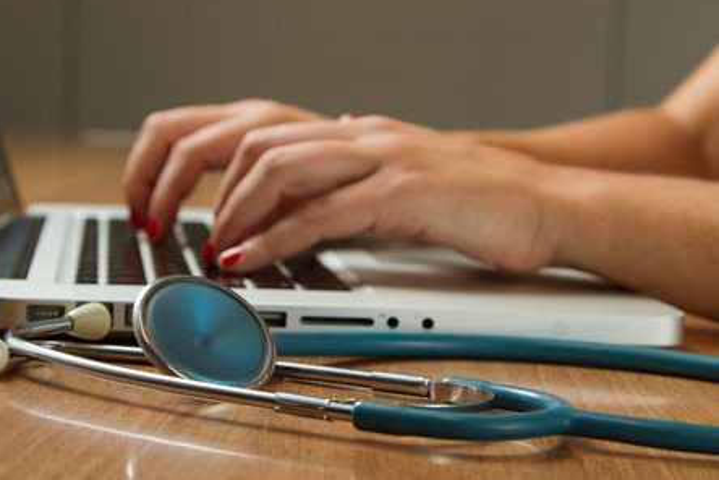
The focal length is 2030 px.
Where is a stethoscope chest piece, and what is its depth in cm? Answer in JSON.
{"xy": [203, 333], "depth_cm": 57.0}
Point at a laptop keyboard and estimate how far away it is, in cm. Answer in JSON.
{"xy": [180, 265], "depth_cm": 74.8}
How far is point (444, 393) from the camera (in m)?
0.56
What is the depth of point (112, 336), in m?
0.63
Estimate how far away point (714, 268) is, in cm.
72.4
